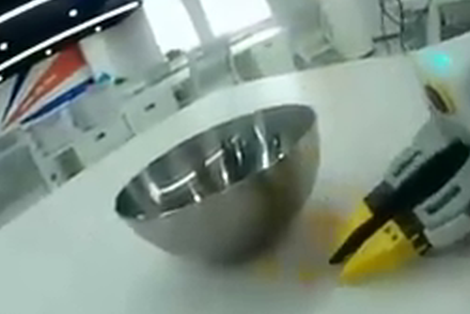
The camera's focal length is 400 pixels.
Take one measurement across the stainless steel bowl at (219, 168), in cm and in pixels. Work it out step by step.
Physical size ≈ 14.7 cm
Opposite edges: (142, 234), (319, 150)
Size in pixels = √((319 − 142)² + (234 − 150)²) = 196 px
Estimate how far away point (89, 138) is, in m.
2.335
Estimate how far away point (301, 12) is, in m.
3.919
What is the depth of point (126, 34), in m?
5.594
